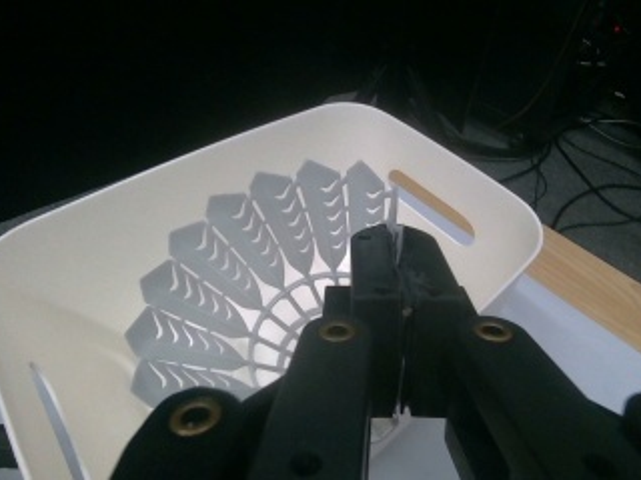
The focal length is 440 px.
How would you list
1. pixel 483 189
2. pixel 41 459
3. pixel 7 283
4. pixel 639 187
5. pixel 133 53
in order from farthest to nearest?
pixel 639 187 → pixel 133 53 → pixel 483 189 → pixel 7 283 → pixel 41 459

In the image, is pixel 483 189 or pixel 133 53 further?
pixel 133 53

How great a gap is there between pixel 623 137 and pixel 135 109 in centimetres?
174.3

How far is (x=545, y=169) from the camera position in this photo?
152.9 cm

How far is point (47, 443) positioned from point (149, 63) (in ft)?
3.631

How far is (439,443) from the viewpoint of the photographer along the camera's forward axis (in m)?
0.296

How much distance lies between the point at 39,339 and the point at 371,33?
4.620 ft

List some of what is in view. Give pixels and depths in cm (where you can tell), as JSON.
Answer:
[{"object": "feathered skirt", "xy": [253, 275]}, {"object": "open bin", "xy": [51, 301], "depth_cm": 26.1}]

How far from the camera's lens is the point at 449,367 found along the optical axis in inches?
2.85

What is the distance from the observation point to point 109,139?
1160 millimetres

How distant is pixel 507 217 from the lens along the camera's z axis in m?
0.258

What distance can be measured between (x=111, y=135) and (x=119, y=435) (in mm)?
1042

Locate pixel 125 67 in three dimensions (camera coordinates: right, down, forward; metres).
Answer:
(-0.471, -0.420, 1.079)

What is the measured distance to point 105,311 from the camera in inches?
11.70

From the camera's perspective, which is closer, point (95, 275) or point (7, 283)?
point (7, 283)

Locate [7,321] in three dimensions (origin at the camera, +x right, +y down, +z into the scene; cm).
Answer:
(-15.4, 4.0, 22.3)

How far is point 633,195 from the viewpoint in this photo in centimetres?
142.2

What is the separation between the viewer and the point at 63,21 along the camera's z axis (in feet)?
3.171
